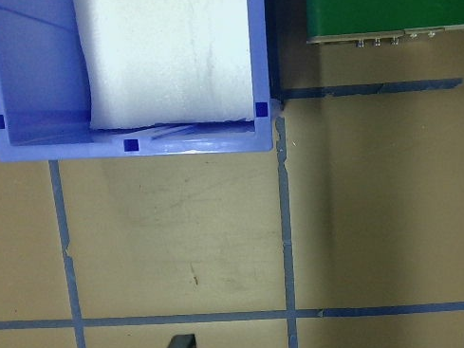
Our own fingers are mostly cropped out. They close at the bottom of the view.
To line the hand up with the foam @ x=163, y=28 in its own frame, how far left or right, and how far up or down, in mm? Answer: Go 134 millimeters left and 174 millimeters up.
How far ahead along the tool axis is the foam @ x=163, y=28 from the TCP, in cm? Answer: Roughly 26.4 centimeters.
